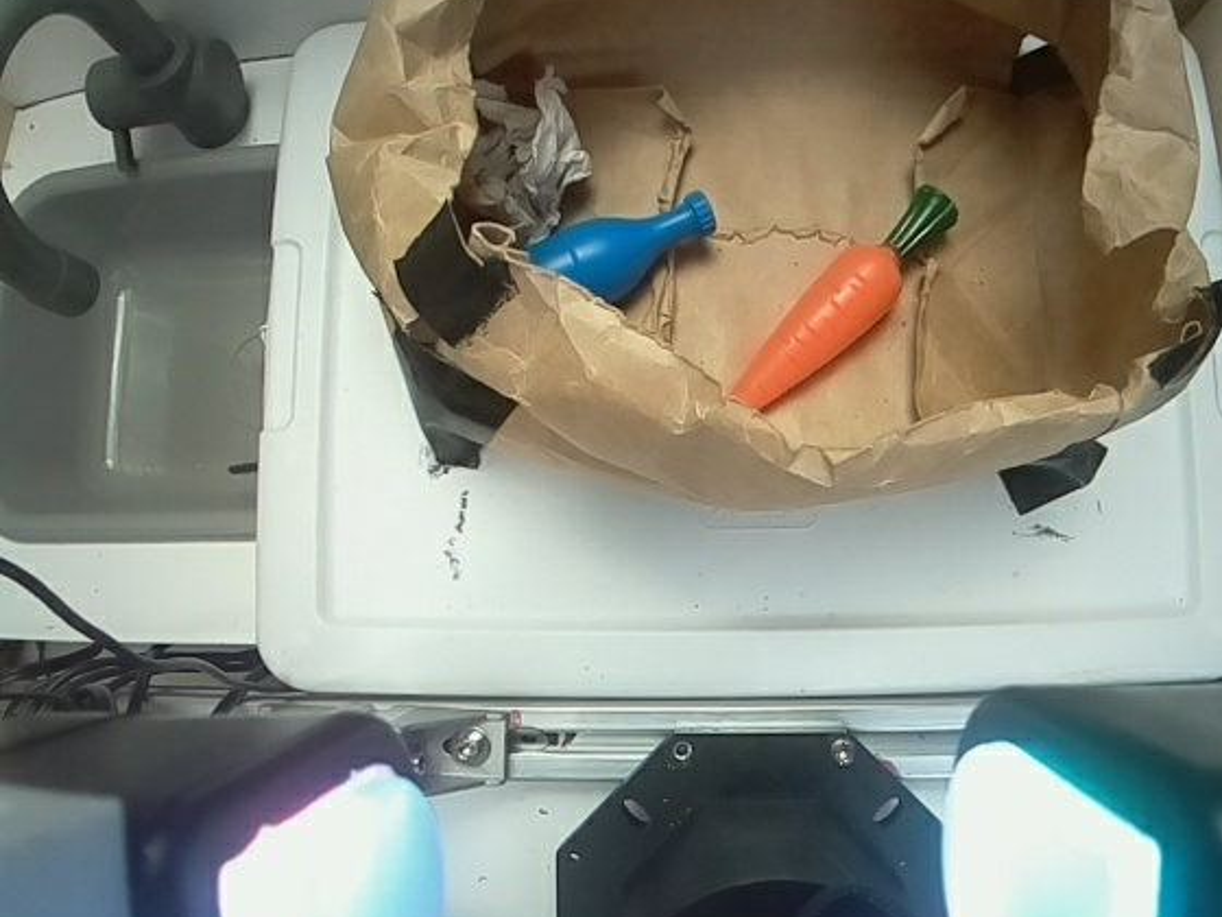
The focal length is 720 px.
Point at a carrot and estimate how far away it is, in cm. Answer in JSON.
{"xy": [856, 291], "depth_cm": 27.6}
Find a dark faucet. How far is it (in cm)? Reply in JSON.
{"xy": [171, 77], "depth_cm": 29.0}
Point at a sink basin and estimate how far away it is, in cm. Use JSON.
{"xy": [134, 396], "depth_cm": 32.1}
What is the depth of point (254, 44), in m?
0.318
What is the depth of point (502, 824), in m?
0.288
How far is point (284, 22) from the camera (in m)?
0.309
